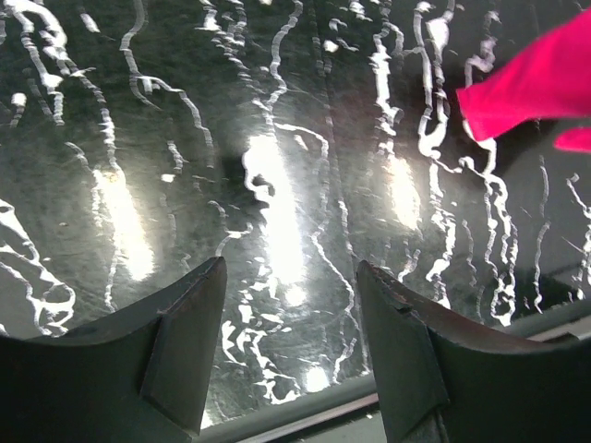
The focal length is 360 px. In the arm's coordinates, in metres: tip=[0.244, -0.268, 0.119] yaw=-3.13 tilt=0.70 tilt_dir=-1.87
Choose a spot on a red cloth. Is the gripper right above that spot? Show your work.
Red cloth: pixel (501, 97)
Where the gripper would land: (255, 220)
Offset right in the image ≈ 0.143 m
Offset up in the image ≈ 0.082 m
Image right, in the arm's axes = (cos(yaw), sin(yaw)) = (cos(-3.13), sin(-3.13)) = (-1.000, -0.012)
Image up, in the arm's axes = (-sin(yaw), cos(yaw)) = (0.012, -1.000)
Move = offset right · image right + offset up · image up = 0.143 · (-1.000, -0.012) + 0.082 · (0.012, -1.000) = (-0.142, -0.084) m
Goal = tip + move = (0.244, -0.268) + (-0.142, -0.084) = (0.102, -0.352) m
Distance to move = √((-0.142)² + (-0.084)²) = 0.165 m
Lined up (within 0.02 m)? 0.165 ≥ 0.02, so no
